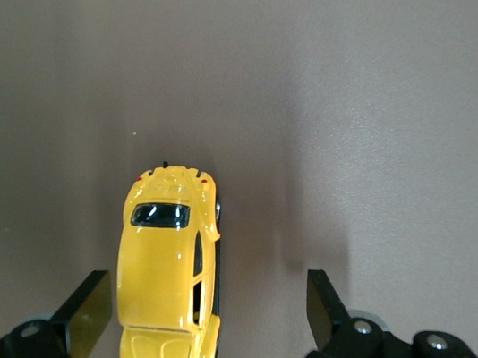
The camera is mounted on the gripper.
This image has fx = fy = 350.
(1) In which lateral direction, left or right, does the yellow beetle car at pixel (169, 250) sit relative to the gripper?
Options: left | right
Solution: left
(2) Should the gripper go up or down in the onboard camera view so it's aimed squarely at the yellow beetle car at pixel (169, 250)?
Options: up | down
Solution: up
